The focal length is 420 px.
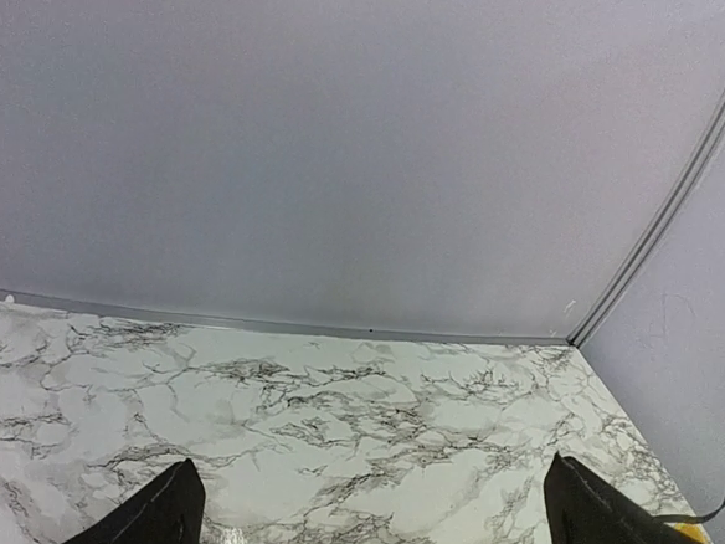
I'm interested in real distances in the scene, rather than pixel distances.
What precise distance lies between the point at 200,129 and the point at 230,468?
0.356 m

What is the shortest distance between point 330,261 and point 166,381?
265 millimetres

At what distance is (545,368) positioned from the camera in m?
0.744

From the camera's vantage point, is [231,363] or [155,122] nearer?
[155,122]

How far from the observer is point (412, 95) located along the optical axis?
1.502ft

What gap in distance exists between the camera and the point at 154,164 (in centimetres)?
41.7

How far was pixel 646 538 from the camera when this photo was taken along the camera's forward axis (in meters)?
0.051

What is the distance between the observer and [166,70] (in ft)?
1.190

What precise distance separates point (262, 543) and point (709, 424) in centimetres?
80.1

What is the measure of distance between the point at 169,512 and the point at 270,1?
42.8cm

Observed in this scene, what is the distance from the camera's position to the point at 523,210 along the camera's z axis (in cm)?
61.4

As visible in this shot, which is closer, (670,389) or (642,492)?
(642,492)

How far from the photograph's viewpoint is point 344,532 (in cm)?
36.8

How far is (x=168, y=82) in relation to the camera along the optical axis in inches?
14.58

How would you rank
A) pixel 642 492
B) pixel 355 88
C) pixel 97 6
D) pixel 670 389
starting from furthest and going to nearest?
1. pixel 670 389
2. pixel 642 492
3. pixel 355 88
4. pixel 97 6

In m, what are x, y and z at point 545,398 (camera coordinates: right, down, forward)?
(0.321, 0.221, 0.666)

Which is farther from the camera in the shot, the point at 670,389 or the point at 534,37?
the point at 670,389

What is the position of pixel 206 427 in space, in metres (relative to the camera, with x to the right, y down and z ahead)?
(-0.168, 0.168, 0.411)

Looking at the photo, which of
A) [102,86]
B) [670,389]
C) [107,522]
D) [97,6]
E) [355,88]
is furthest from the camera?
[670,389]

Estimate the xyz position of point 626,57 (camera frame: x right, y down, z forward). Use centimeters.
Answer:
(40.0, -32.6, 49.3)

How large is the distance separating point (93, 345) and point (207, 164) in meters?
0.255

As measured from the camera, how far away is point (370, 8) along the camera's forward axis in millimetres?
383

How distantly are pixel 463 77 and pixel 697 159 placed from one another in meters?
0.603
